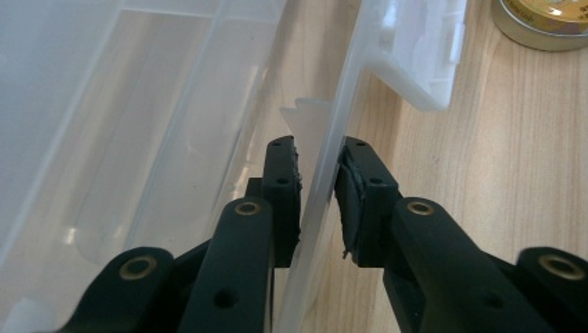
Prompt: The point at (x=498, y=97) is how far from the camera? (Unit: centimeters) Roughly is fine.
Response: 18 cm

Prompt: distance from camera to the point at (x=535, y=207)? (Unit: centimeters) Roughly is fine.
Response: 16 cm

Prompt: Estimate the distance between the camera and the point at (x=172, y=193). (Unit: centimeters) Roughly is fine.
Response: 20 cm

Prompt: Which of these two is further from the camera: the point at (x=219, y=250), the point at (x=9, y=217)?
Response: The point at (x=9, y=217)

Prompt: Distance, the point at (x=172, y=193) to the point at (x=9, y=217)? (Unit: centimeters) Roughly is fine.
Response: 13 cm

